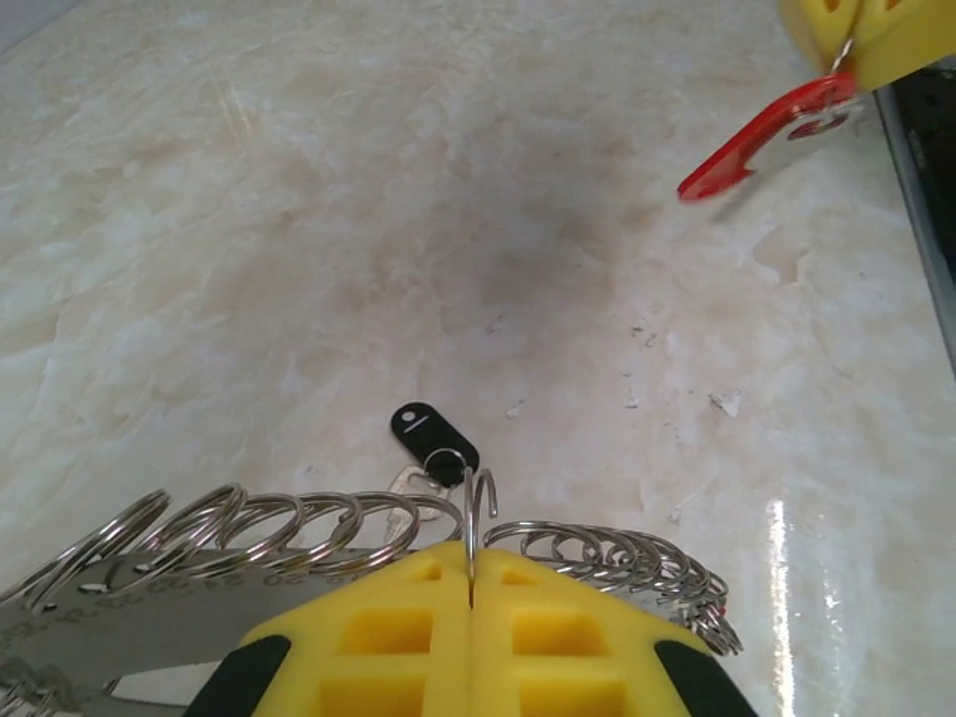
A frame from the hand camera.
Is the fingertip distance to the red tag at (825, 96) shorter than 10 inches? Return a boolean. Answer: true
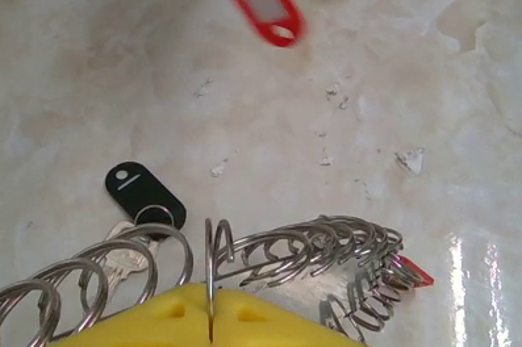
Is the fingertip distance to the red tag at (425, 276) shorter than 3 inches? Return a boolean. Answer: false
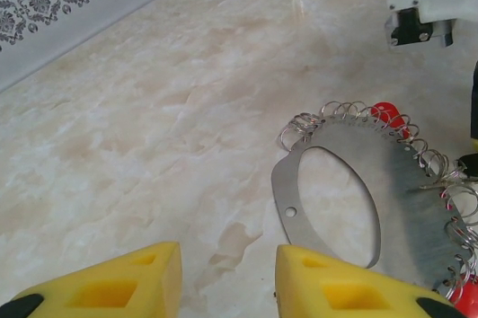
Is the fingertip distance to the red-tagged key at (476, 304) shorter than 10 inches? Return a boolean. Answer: true
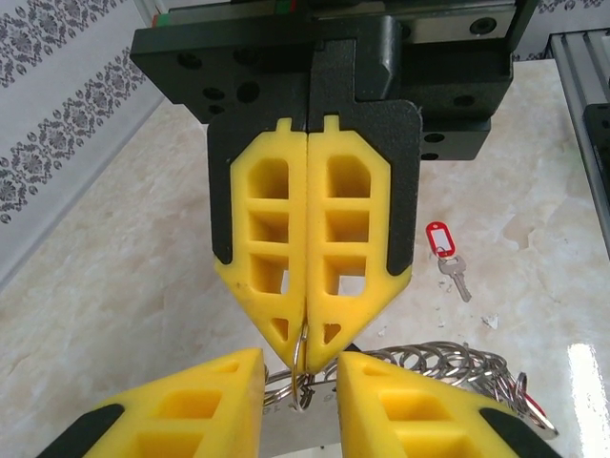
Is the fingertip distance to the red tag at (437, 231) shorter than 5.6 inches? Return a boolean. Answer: false
